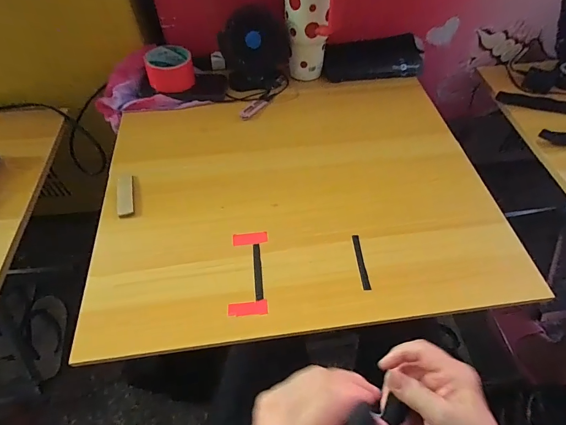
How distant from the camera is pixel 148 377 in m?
0.843

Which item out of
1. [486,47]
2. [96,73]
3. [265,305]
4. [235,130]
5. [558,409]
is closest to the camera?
[265,305]

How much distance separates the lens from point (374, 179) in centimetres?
54.4

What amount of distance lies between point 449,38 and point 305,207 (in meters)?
0.575

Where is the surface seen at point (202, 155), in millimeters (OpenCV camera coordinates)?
(-140, -100, 619)

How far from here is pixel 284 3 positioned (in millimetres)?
645

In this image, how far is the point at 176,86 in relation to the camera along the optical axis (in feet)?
2.335

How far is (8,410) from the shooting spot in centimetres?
84.1

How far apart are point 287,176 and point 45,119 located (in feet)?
1.806

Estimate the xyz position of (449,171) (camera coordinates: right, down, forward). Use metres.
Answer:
(0.253, -0.062, 0.532)

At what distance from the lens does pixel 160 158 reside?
609 millimetres

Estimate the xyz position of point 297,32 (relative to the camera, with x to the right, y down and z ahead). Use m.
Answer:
(0.026, -0.333, 0.662)

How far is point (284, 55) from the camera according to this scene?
718 millimetres

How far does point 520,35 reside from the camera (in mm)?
801

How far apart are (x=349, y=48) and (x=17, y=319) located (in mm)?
1099

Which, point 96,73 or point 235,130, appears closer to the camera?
point 235,130

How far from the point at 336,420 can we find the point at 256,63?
651 mm

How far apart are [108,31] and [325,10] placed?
56.2cm

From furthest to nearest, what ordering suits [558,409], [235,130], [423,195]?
[558,409], [235,130], [423,195]

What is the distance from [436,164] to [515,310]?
62.3 cm

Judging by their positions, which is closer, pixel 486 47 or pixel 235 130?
pixel 235 130

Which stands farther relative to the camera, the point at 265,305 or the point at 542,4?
the point at 542,4

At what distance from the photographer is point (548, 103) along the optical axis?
75.0cm
